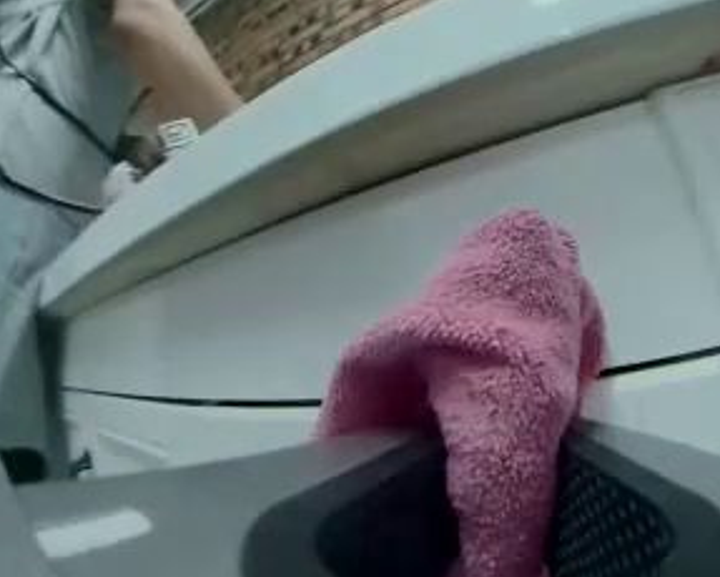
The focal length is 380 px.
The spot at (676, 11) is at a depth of 2.5in.
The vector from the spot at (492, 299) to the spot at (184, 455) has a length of 10.0in.
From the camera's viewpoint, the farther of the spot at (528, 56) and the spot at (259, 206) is the spot at (259, 206).
